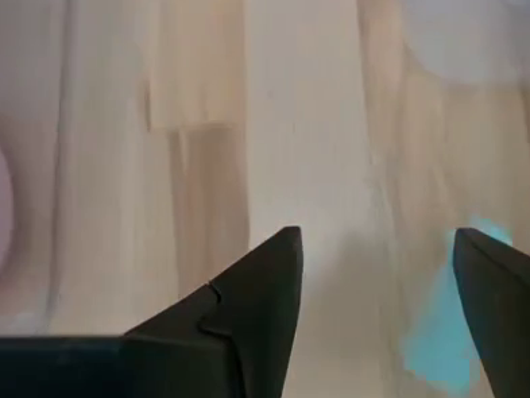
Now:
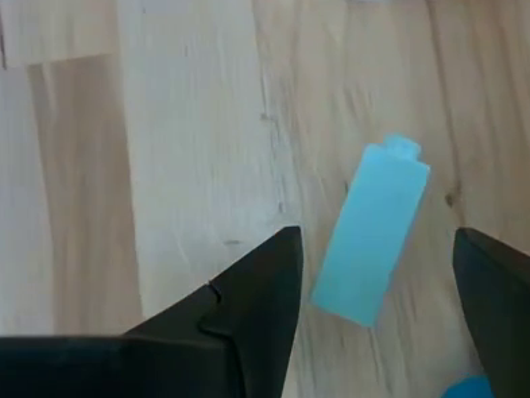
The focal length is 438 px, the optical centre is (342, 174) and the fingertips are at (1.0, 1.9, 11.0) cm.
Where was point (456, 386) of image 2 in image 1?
out of view
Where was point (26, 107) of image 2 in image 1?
[163, 166]
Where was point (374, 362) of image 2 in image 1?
out of view
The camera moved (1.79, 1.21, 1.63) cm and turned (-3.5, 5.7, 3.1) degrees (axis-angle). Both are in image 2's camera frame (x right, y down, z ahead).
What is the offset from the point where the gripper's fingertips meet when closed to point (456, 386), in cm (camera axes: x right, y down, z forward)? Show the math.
Match in image 1: out of view, so can't triangulate
Depth by eye ≈ 11.9 cm
Right of the camera = (x - centre x) · depth / focal length = (456 - 342) · 11.9 / 438 = 3.1 cm
Down from the camera = (y - centre y) · depth / focal length = (386 - 174) · 11.9 / 438 = 5.8 cm
Offset = (right, down, depth) - fingertips = (3.1, 5.8, 11.9) - (1.0, 1.9, 11.0) = (2.1, 3.9, 0.9) cm
Would closing now pinch that exact spot? no
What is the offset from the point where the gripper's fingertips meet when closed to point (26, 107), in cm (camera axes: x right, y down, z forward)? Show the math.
Match in image 1: (163, 166)
Lens distortion: small
Without the rotation = (163, 166) rotated by (3.5, -5.7, -3.1) degrees = (108, 150)
Disparity in x = 108 - 26 = 82 px
Pixels from centre = 108 - 342 = -234 px
Depth = (focal length · move right - pixels from centre · move ahead) / disparity = (438 · 1.79 - (-234) · 1.63) / 82 = (784.02 - (-381.42)) / 82 = 1165.44 / 82 = 14.2 cm
Right of the camera = (x - centre x) · depth / focal length = (26 - 342) · 14.2 / 438 = -10.2 cm
Down from the camera = (y - centre y) · depth / focal length = (107 - 174) · 14.2 / 438 = -2.2 cm
Offset = (right, down, depth) - fingertips = (-10.2, -2.2, 14.2) - (1.0, 1.9, 11.0) = (-11.2, -4.1, 3.2) cm
Would closing now pinch that exact spot? no
